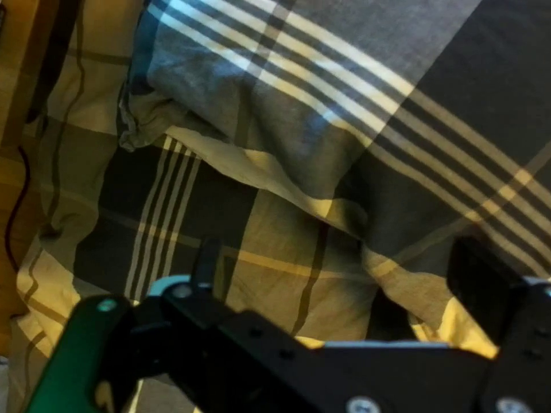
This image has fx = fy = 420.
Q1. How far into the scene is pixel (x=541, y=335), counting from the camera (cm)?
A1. Looks like 9.4 centimetres.

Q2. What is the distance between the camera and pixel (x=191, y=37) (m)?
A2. I'd say 0.233 metres.

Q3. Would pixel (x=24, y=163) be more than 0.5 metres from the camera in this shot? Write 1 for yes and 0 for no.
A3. 1

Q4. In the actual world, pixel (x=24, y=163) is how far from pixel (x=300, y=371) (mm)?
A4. About 1084 millimetres.

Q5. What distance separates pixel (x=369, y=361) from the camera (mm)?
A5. Maybe 93 millimetres.

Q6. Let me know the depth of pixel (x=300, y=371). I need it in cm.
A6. Maybe 7.9 centimetres.

